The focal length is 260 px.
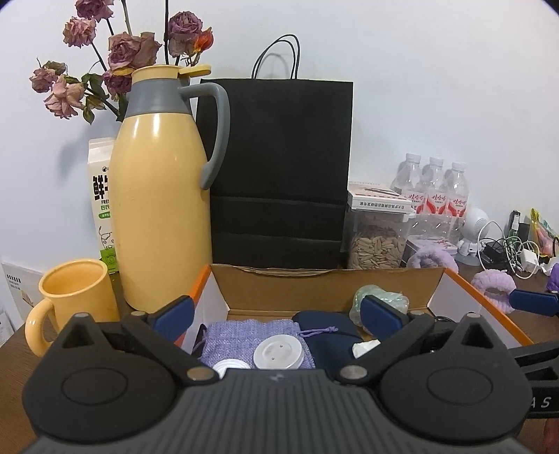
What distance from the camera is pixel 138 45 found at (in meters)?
0.249

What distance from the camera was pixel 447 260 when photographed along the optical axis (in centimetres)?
33.8

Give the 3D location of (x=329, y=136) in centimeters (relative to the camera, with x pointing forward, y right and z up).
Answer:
(37.7, 7.9, 14.9)

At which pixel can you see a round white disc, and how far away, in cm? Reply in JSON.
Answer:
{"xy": [278, 353], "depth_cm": 18.9}

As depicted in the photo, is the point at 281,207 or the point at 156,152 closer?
the point at 156,152

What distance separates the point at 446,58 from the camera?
40.6 centimetres

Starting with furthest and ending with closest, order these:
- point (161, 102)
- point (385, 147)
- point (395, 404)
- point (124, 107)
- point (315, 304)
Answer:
point (385, 147), point (124, 107), point (315, 304), point (161, 102), point (395, 404)

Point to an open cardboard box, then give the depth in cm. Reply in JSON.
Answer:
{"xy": [324, 285], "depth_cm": 30.9}

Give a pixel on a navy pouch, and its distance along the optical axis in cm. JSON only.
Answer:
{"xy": [327, 348], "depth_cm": 19.9}

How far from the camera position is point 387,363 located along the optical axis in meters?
0.062

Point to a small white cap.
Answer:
[231, 366]

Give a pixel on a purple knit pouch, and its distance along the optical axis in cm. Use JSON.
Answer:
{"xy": [245, 332], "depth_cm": 22.2}

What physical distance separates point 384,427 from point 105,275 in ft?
0.968

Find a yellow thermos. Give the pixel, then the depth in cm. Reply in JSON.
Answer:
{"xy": [159, 188], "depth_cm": 26.2}

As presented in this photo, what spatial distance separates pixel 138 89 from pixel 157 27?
0.338 m

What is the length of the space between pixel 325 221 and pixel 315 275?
13.7 centimetres

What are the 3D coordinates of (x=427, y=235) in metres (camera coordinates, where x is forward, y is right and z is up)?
(0.486, 0.315, -0.005)

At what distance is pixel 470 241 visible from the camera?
1.631ft

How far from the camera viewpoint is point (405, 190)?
471mm

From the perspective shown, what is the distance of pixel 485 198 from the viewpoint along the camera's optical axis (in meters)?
0.514

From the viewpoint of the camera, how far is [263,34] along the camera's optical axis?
41.3cm

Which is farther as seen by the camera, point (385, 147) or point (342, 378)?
point (385, 147)

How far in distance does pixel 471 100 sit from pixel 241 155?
1.835 ft
